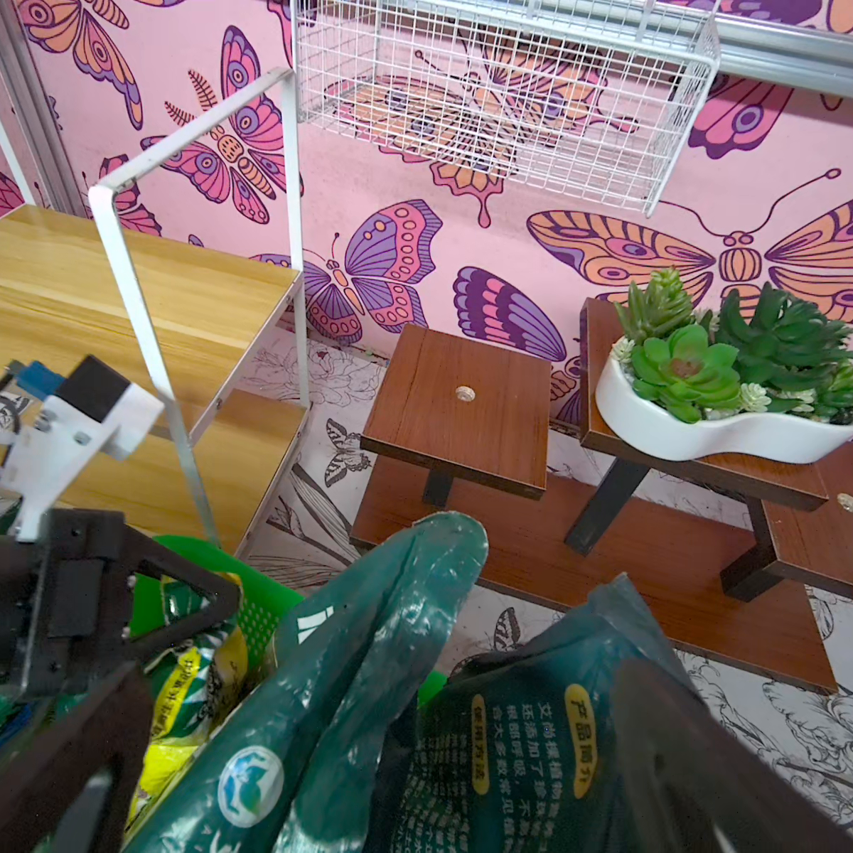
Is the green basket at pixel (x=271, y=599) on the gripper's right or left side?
The green basket at pixel (x=271, y=599)? left.

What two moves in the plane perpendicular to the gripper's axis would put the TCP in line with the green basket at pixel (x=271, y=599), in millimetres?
Aligning the claw with the green basket at pixel (x=271, y=599) in the gripper's own frame takes 90 mm left and 194 mm down.

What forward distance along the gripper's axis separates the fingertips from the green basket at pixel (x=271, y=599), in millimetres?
The green basket at pixel (x=271, y=599) is 209 mm ahead.

